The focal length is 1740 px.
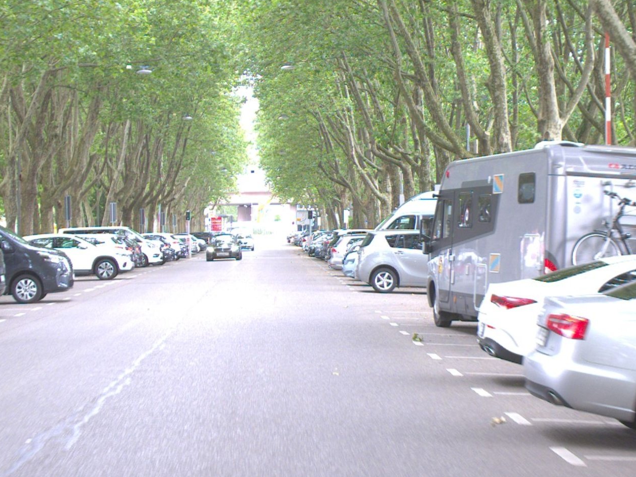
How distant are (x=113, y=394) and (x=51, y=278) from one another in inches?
926

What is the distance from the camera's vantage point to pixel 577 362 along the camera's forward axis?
1248 centimetres

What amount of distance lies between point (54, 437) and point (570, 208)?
11331 millimetres

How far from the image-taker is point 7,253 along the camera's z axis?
32407mm

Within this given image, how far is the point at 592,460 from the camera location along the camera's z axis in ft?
39.5

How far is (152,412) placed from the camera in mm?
15004

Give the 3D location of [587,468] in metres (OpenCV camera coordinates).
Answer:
(1.80, 1.53, 11.63)

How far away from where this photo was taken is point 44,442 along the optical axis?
42.3 feet

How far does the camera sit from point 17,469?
443 inches

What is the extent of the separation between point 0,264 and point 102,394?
1602 centimetres

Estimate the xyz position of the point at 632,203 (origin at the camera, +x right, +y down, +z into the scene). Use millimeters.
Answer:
(4164, -461, 23094)

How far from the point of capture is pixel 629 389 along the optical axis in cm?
1233

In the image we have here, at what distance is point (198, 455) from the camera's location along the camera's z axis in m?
12.1

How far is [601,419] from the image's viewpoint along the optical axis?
12.4 meters

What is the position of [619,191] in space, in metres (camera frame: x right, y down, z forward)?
(3.98, -0.61, 23.06)

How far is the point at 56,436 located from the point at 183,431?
107 centimetres
